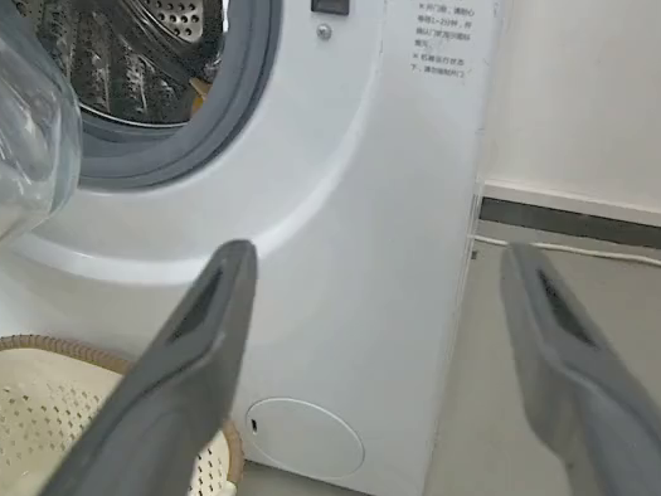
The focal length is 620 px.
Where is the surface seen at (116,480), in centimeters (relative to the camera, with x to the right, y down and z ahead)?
(-2.3, 2.5, 6.9)

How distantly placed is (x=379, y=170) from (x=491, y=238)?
2.019ft

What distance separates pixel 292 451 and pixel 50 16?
0.418 metres

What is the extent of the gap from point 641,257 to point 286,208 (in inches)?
27.45

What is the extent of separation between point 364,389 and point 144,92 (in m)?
0.285

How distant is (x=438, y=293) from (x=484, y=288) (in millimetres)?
465

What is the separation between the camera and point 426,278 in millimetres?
415

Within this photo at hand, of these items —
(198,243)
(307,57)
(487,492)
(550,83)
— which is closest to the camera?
(307,57)

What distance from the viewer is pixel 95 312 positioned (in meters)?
0.554

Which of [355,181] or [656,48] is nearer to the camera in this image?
[355,181]

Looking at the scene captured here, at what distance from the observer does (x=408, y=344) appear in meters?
0.456

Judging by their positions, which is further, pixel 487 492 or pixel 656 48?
pixel 656 48

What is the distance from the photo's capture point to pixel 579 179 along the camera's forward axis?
2.975 feet

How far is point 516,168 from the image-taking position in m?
0.927

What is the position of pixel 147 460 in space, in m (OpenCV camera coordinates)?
(-0.021, 0.024, 0.072)

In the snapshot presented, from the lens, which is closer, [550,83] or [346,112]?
[346,112]

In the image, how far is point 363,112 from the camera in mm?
366

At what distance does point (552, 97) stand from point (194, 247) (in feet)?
1.945

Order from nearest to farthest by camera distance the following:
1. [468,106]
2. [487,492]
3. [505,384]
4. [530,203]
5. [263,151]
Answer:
[468,106]
[263,151]
[487,492]
[505,384]
[530,203]

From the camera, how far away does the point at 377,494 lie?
58.7 cm

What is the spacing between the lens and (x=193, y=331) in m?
0.089

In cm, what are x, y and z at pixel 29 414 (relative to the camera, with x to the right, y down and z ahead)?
(-29.4, 16.3, 61.9)

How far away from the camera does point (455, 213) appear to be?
0.378 meters
